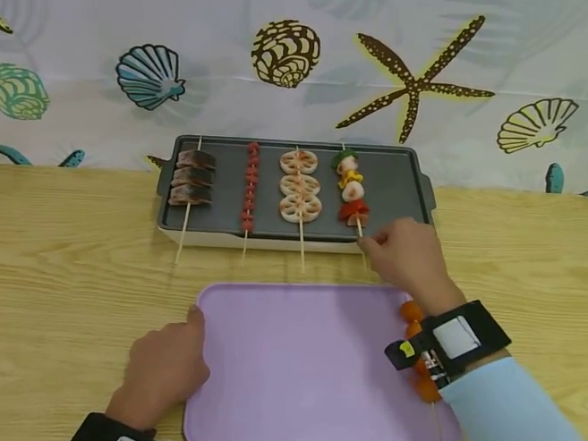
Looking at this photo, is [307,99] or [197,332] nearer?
[197,332]

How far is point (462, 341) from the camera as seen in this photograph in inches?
15.84

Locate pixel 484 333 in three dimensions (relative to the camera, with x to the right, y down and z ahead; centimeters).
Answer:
(16.9, 11.1, 40.6)

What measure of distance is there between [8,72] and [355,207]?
18.54 inches

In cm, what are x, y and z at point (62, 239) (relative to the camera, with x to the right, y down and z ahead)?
(-32.3, 2.9, 60.9)

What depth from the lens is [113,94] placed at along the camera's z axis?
585 millimetres

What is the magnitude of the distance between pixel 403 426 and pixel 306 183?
0.346 metres

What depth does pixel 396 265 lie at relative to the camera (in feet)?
1.566

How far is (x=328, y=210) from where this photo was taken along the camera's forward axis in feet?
2.017

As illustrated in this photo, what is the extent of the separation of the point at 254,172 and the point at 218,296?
19.3cm

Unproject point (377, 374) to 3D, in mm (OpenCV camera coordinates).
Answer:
(97, 200, 530)

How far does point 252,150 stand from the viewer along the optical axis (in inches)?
25.60

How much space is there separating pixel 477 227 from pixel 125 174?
0.553 meters

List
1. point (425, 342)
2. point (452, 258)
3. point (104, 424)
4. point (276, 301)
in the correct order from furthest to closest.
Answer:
point (452, 258) → point (276, 301) → point (425, 342) → point (104, 424)

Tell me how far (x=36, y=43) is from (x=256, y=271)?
1.336 feet

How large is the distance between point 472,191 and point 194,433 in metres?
0.572

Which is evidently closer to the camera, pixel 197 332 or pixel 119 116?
pixel 197 332

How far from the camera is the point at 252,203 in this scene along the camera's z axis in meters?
0.585

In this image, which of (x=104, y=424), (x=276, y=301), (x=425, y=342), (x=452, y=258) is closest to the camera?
(x=104, y=424)

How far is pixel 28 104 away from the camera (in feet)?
1.898

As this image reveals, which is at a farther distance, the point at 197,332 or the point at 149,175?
the point at 149,175

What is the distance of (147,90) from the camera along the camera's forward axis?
22.76 inches

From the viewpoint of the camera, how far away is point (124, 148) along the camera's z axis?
676 millimetres
